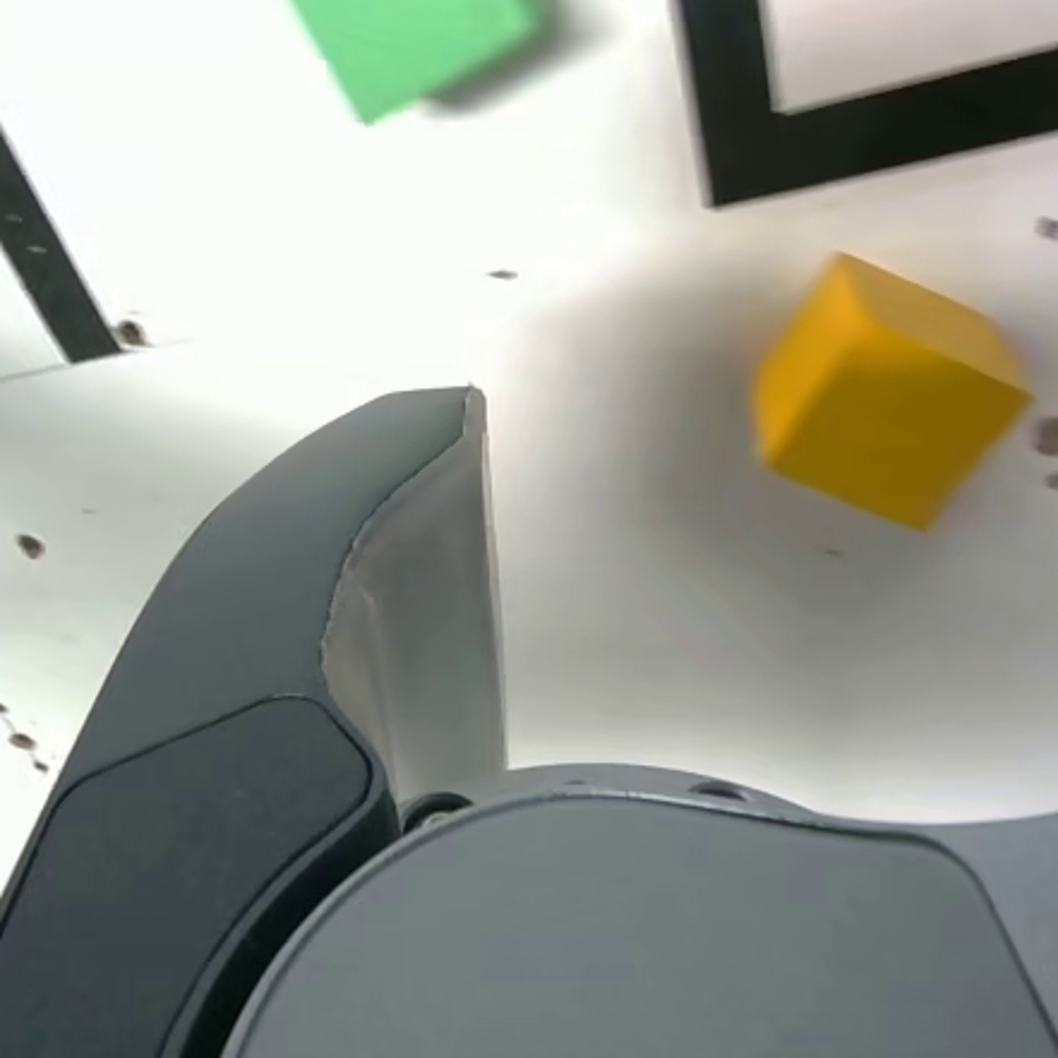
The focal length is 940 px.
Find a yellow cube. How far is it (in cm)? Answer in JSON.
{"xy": [888, 387], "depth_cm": 19.6}
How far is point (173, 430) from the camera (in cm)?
28.8
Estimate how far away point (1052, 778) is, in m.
0.305
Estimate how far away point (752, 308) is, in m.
0.234
